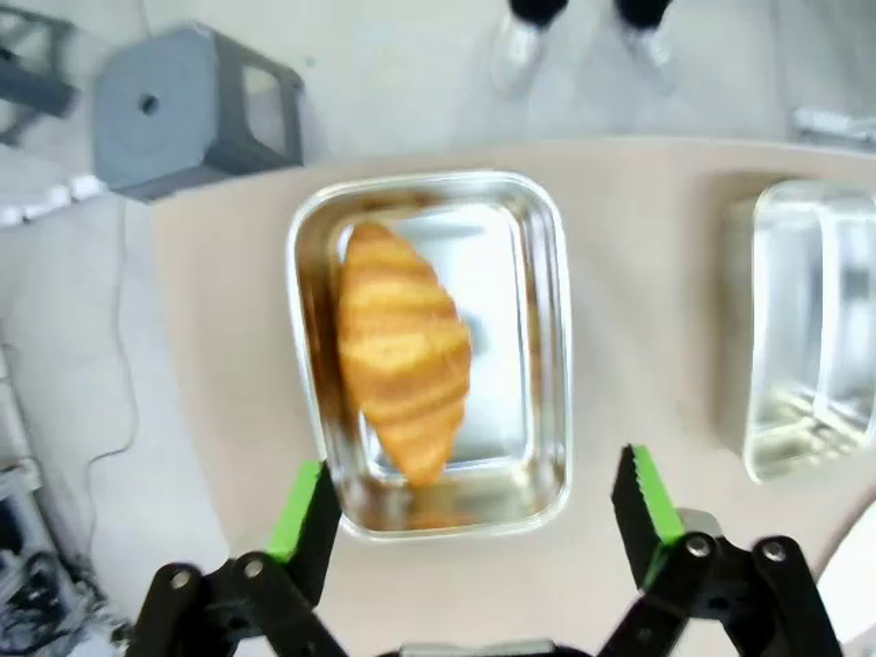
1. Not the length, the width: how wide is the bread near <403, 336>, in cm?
Around 6.6 cm, I'd say.
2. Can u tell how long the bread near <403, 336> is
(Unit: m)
close to 0.127 m
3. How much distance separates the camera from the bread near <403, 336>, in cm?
The depth is 23.7 cm.
